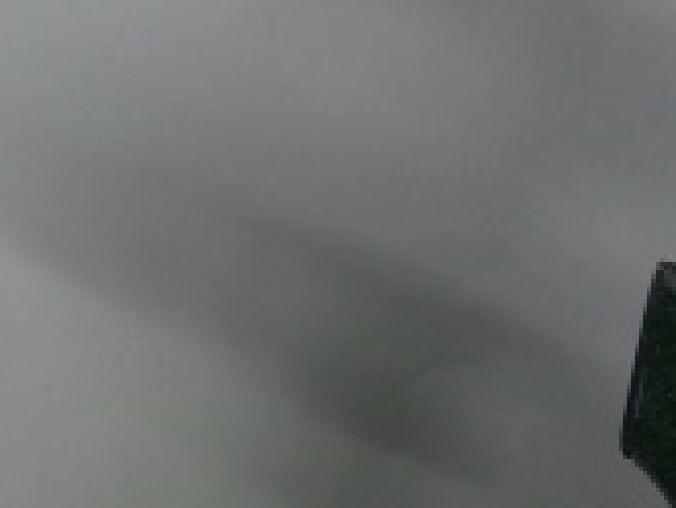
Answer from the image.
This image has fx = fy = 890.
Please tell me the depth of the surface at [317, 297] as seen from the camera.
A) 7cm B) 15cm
B
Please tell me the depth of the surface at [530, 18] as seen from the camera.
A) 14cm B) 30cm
A
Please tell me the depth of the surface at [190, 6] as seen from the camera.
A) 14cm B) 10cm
A
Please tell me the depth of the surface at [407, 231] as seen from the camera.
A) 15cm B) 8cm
A
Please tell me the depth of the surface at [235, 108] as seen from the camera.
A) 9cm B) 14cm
B
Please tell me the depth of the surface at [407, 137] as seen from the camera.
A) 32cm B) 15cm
B
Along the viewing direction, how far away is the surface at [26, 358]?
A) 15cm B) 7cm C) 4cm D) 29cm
A
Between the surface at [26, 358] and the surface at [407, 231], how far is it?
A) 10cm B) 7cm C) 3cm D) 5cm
B
